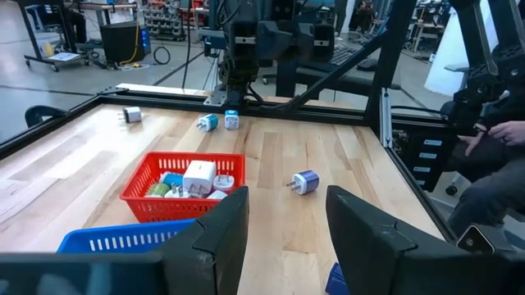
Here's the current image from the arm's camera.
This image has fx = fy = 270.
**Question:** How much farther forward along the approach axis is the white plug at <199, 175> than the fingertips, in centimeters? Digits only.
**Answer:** 24

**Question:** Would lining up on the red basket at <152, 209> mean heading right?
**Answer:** No

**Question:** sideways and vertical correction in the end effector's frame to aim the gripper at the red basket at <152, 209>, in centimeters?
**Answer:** left: 16; down: 13

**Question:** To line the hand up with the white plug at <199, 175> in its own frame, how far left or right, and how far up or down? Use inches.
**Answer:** left: 4; down: 4

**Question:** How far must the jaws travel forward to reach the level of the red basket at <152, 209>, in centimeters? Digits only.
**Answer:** 20

